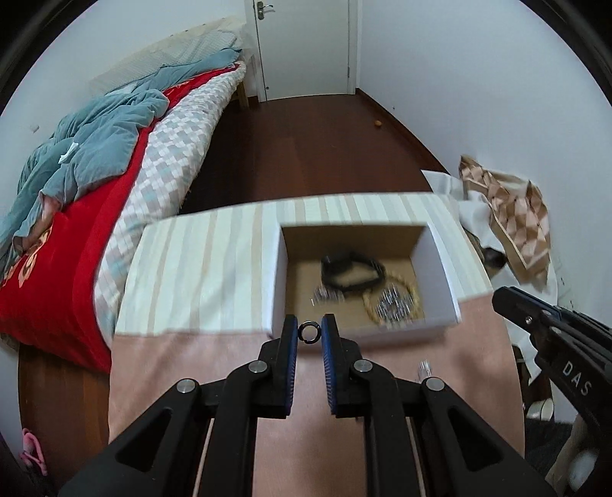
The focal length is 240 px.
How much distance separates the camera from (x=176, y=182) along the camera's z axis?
451 mm

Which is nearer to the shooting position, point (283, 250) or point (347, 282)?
point (283, 250)

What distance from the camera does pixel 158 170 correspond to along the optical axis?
0.441m

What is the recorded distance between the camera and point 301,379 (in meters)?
0.230

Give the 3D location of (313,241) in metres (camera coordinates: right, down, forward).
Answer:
(0.007, -0.022, 0.276)

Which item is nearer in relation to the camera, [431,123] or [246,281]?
[246,281]

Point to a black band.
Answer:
(350, 270)

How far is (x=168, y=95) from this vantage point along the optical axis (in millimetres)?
892

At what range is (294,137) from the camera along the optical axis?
4.461 ft

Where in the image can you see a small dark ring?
(309,331)

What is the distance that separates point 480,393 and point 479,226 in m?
0.629

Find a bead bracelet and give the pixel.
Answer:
[411, 289]

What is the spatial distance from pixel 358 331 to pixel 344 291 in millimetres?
82

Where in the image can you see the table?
[199,264]

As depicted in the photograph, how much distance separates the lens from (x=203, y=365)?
236mm

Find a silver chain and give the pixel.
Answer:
[394,306]

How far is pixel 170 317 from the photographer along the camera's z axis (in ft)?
0.878

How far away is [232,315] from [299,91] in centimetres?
226.2

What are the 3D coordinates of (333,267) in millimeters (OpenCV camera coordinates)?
(30, 9, 279)

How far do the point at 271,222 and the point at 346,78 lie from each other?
220.4 centimetres

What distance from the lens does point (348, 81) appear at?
175.5 centimetres

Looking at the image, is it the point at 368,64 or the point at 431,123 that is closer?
the point at 431,123
